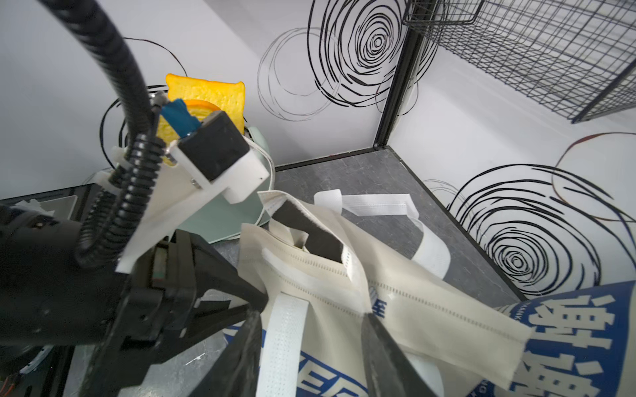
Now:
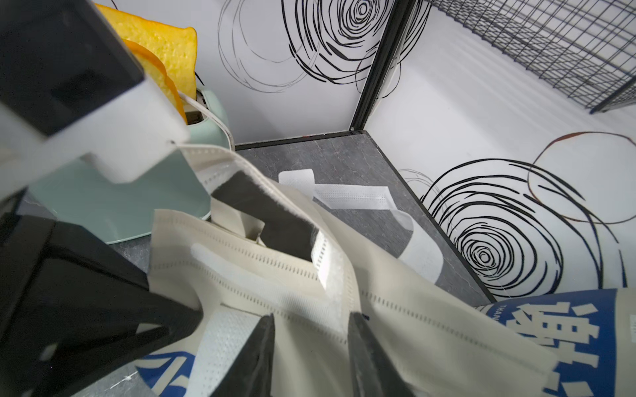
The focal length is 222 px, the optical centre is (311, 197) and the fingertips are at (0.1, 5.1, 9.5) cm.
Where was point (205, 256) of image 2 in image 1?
[270, 257]
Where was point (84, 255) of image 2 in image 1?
[207, 251]
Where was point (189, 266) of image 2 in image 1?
[260, 263]
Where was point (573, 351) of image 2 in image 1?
[589, 337]
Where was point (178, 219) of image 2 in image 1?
[254, 230]
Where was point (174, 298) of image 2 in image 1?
[252, 284]
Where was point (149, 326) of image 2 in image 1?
[236, 303]
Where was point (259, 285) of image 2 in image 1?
[306, 279]
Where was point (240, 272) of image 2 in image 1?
[292, 270]
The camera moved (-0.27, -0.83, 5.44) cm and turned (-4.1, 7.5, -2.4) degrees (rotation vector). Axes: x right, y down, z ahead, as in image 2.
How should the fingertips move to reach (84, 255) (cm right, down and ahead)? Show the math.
In image 1: (207, 251)
Lens distortion: small
With the camera's turn undone = (207, 251) rotated by (4.1, -7.5, 2.4) degrees = (169, 233)
Shift in x = 169 - 84 = 85 px
Pixels from centre = 169 - 311 = -142 px
Depth = (focal length * move right - pixels from centre * move ahead) / shift = (222 * (-0.27) - (-142) * 5.44) / 85 = (-59.94 - (-772.48)) / 85 = 712.54 / 85 = 8.4 cm
Right of the camera = (x - centre x) * depth / focal length = (84 - 311) * 8.4 / 222 = -8.6 cm
Down from the camera = (y - centre y) * depth / focal length = (255 - 197) * 8.4 / 222 = 2.2 cm
From the fingertips = (right, down, depth) - fingertips = (-8.6, 2.2, 8.4) - (0.1, 5.1, 9.5) = (-8.7, -2.9, -1.1) cm
Is that point where the fingertips would close? no
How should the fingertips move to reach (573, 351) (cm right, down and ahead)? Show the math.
In image 1: (589, 337)
Lens distortion: small
With the camera's turn undone = (589, 337) rotated by (4.1, -7.5, 2.4) degrees = (512, 308)
Shift in x = 512 - 573 = -61 px
Pixels from centre = 512 - 311 = 201 px
Depth = (focal length * move right - pixels from centre * move ahead) / shift = (222 * (-0.27) - 201 * 5.44) / (-61) = (-59.94 - 1093.44) / (-61) = -1153.38 / (-61) = 18.9 cm
Right of the camera ~ 22.4 cm
Down from the camera ~ 12.2 cm
From the fingertips = (right, down, depth) - fingertips = (22.4, 12.2, 18.9) - (0.1, 5.1, 9.5) = (22.3, 7.1, 9.4) cm
Is that point where the fingertips would close? no
